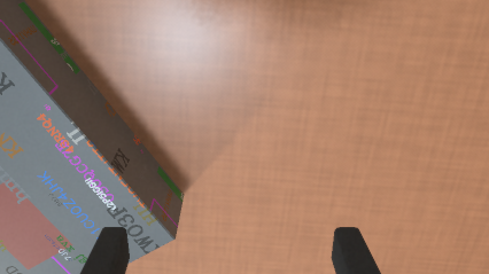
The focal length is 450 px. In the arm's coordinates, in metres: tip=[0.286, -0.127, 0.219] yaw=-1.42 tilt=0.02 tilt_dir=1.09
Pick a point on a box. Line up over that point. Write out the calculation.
Box: at (1, 130)
Spot straight below the gripper: (235, 71)
Gap right in the image ≈ -0.126 m
Gap up in the image ≈ -0.018 m
Image right, in the arm's axes = (cos(yaw), sin(yaw)) = (cos(-1.42), sin(-1.42)) = (0.150, -0.989)
Image up, in the arm's axes = (-sin(yaw), cos(yaw)) = (0.989, 0.150)
Move = gap right · image right + gap up · image up = -0.126 · (0.150, -0.989) + (-0.018) · (0.989, 0.150) = (-0.037, 0.122) m
Goal = tip + move = (0.286, -0.127) + (-0.037, 0.122) = (0.249, -0.005) m
Distance to move = √((-0.037)² + 0.122²) = 0.127 m
Lined up to begin with (within 0.02 m)? 0.127 ≥ 0.02, so no
